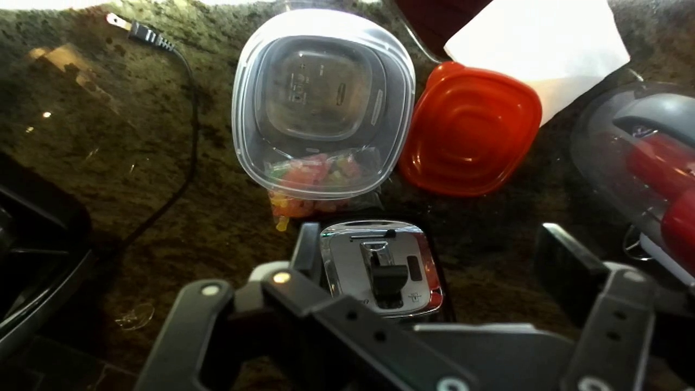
closer one (the spot at 618,288, the dark stone table at 135,136):
the spot at 618,288
the spot at 481,44 to the dark stone table at 135,136 straight line:
38cm
the red lid at 472,130 distance from lens:
47cm
lens-to-spot at 402,208 distance:
53cm
the spot at 595,144 camera distance:
46cm
the spot at 532,202 observed depth:
55cm
distance between the spot at 402,208 and the red lid at 472,130:
13cm
